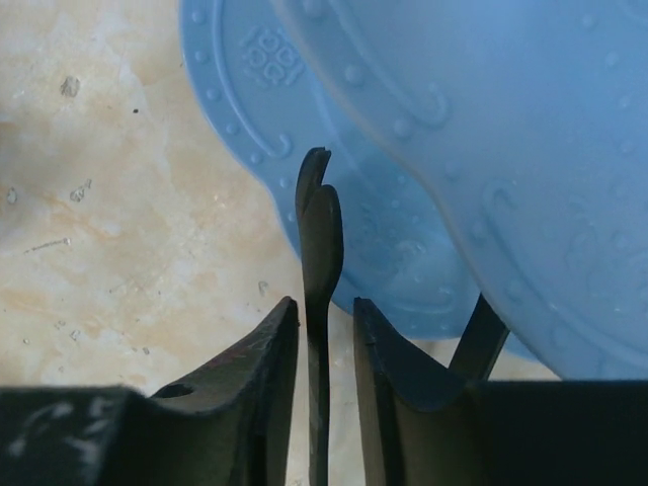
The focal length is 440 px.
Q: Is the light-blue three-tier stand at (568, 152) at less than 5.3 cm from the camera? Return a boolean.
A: False
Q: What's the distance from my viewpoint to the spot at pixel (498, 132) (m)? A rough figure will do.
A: 0.06 m
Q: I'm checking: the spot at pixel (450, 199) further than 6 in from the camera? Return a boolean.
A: False
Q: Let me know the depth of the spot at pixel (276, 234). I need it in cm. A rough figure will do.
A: 18 cm
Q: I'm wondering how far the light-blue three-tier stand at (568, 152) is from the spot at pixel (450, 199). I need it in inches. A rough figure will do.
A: 1 in
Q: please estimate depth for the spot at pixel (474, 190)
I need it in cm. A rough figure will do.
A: 6 cm
